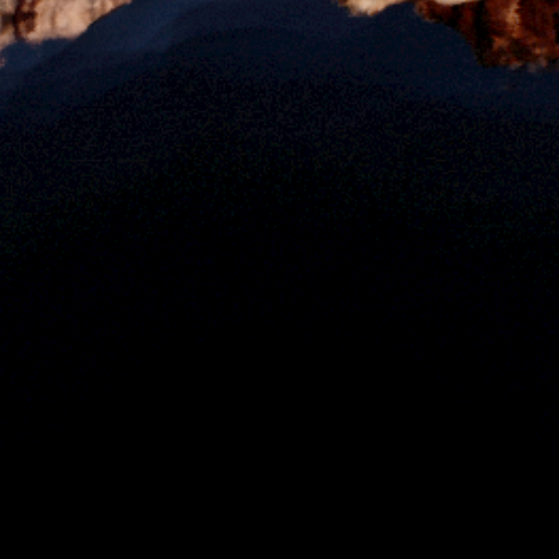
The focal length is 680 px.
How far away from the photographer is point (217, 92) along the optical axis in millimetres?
14729

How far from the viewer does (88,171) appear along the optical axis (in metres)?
12.9

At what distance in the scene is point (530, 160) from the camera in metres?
12.8

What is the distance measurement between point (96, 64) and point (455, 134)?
8.41 metres

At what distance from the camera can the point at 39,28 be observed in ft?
57.4

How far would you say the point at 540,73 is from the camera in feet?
48.4

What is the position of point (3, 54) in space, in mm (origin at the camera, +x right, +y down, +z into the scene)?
(-7338, -6046, 16510)

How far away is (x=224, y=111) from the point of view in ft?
46.6

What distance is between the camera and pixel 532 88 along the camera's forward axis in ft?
47.2

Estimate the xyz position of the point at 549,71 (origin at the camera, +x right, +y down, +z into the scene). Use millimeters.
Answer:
(5201, -4303, 14788)

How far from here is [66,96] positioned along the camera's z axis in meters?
14.9

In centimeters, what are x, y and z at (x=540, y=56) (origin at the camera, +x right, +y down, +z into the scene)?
(521, -475, 1520)

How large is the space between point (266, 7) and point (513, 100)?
22.6 ft

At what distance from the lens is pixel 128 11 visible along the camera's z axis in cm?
1792
